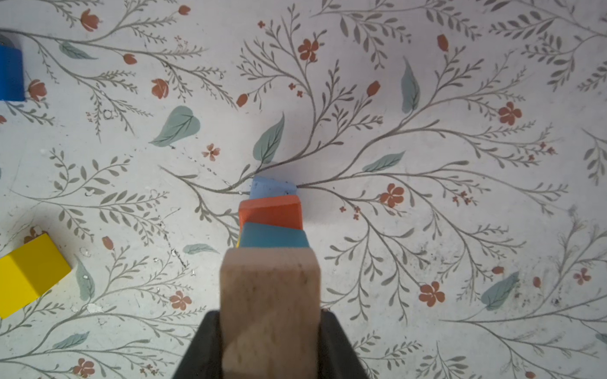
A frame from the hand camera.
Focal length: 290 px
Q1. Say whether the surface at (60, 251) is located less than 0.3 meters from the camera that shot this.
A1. Yes

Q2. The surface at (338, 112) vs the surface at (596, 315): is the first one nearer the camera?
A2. Yes

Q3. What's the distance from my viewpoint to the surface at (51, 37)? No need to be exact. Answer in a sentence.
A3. It's roughly 0.16 meters from the lens.

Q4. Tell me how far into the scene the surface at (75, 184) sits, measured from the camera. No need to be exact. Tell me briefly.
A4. Somewhere near 0.18 meters.

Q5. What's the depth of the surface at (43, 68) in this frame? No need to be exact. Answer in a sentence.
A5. It's 0.16 meters away.

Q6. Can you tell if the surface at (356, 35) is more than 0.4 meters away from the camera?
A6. No

